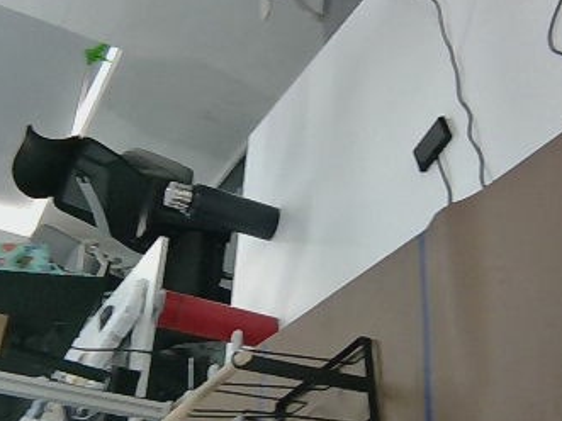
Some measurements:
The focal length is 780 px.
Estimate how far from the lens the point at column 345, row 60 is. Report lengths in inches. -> 60.2 in
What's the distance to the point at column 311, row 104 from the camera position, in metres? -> 1.617 m
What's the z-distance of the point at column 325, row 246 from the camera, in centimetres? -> 136.7 cm
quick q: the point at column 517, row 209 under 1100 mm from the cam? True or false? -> true
